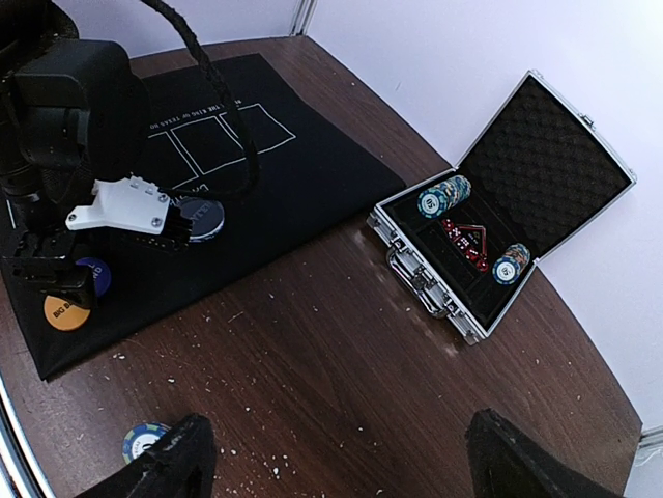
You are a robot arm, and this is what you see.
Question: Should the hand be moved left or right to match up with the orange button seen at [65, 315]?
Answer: Hmm, left.

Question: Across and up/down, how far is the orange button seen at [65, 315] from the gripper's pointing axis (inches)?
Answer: To line the gripper up with the orange button seen at [65, 315] in its own frame, it should move 9.7 in to the left and 2.7 in down.

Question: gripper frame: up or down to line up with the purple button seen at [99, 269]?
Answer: In gripper coordinates, the vertical direction toward the purple button seen at [99, 269] is down.

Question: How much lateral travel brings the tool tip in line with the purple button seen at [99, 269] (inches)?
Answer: Roughly 8.8 in to the left for the purple button seen at [99, 269].

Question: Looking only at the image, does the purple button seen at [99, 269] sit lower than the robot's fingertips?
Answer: No.

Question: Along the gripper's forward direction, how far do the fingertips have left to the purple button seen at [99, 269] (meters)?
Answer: About 0.185 m.

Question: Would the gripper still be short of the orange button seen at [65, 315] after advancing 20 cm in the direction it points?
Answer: no

